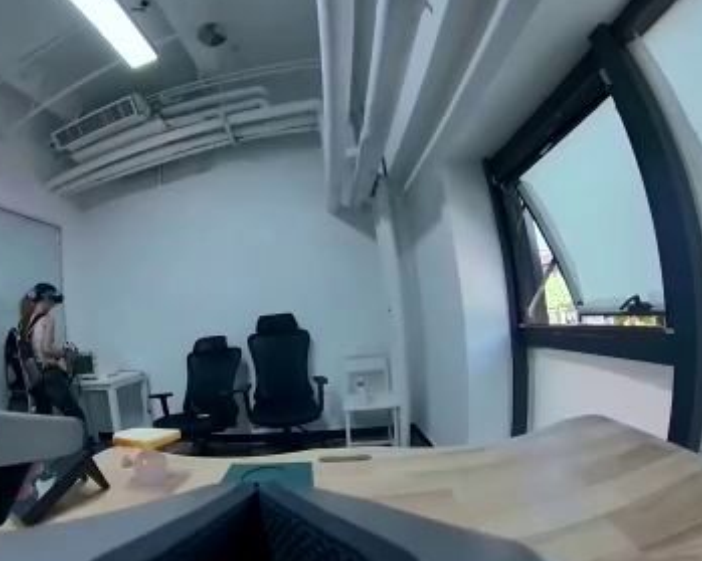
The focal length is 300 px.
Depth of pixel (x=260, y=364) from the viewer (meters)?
Approximately 2.325 meters.
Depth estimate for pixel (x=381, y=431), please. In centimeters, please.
About 246.3 centimeters from the camera.
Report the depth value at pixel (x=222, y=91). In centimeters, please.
It's 233.1 centimeters away.
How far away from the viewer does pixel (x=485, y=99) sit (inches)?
Approximately 44.4 inches.
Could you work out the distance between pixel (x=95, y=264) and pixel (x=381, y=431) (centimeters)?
Estimated: 324.5 centimeters.
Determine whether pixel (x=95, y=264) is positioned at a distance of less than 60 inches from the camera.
no
